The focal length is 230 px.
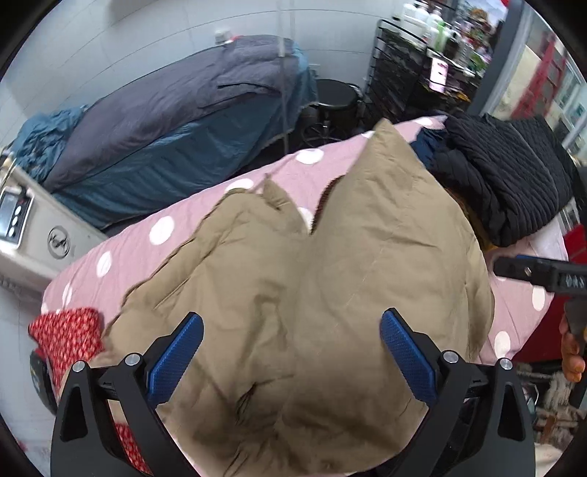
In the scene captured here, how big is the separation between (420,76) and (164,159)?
4.035 feet

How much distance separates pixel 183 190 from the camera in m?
1.010

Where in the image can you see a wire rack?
[415,70]

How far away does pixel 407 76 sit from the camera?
2.572ft

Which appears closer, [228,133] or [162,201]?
[228,133]

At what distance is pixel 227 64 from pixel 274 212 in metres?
0.760

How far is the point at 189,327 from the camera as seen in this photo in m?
0.097

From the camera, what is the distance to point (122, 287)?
377 millimetres

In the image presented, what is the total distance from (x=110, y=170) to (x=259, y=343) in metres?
1.079

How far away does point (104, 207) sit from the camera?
36.19 inches

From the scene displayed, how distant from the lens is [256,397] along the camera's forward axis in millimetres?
158

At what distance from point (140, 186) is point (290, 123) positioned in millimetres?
774

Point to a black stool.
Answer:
(338, 99)

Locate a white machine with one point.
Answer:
(33, 235)

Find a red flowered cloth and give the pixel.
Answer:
(66, 334)

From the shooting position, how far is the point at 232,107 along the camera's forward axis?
0.665 meters

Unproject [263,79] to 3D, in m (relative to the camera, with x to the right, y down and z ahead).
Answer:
(-0.099, -0.542, 0.594)

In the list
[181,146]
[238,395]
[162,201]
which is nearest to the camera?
[238,395]

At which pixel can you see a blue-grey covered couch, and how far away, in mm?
(176, 121), 660 mm

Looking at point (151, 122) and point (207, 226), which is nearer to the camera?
point (207, 226)

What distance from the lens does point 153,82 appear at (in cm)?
71.7

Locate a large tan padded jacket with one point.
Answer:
(330,279)

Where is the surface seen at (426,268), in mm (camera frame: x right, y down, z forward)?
(86, 16, 128)
